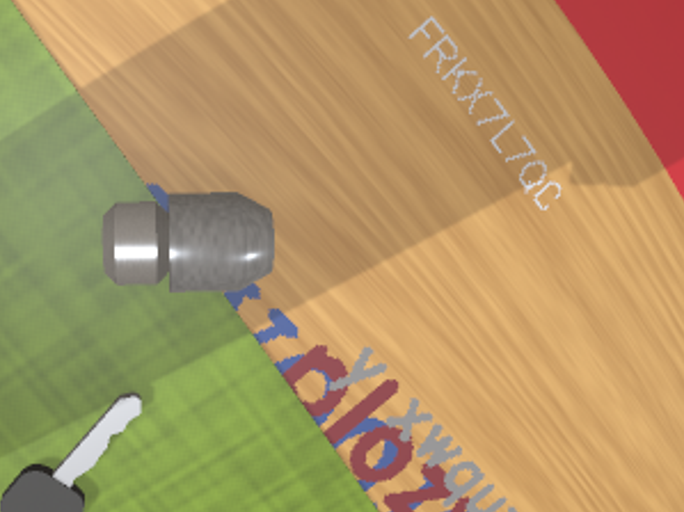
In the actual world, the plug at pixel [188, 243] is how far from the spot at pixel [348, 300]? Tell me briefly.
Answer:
About 0.050 meters, straight-line.
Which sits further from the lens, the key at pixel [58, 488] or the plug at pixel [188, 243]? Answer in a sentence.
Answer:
My answer is the key.
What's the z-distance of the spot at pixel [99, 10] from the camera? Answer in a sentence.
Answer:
That's 0.167 meters.
